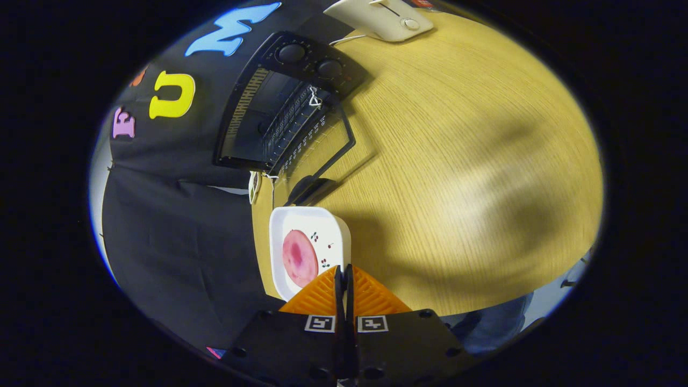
Q1. Let me know the depth of the spot at pixel (484, 221).
a. 2.5 inches b. 4.9 inches
A1. b

Q2. From this vantage point, how far off is the dark handle at (312, 189)?
a. 19.5 inches b. 10.1 inches
A2. b

Q3. What's the range from the camera to the spot at pixel (319, 99)?
a. 8.8 inches b. 18.1 inches
A3. a

Q4. Please compute the straight-line distance between the dark handle at (312, 189) and the spot at pixel (256, 188).
a. 12.1 inches b. 17.3 inches
A4. b

Q5. depth of the spot at pixel (375, 225)
a. 15.7 inches b. 28.8 inches c. 8.6 inches
A5. c

Q6. Work out how far the spot at pixel (348, 78) is from the camera's viewpoint.
a. 16.1 inches b. 32.0 inches c. 8.1 inches d. 63.3 inches
A6. c

